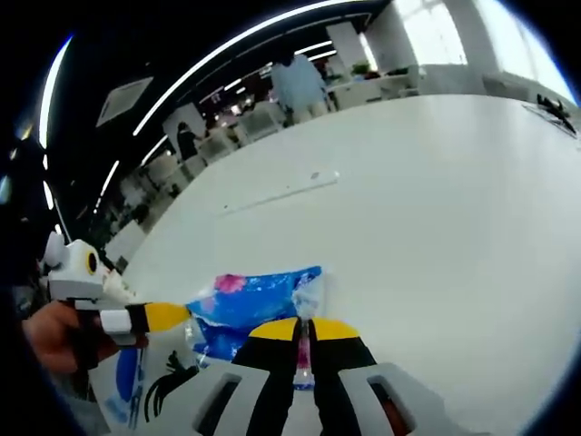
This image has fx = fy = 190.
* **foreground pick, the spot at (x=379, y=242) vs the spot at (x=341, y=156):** the spot at (x=379, y=242)
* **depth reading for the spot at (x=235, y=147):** 99.5 inches
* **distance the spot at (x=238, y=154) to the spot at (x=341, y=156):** 24.6 inches
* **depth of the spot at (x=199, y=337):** 5.9 inches
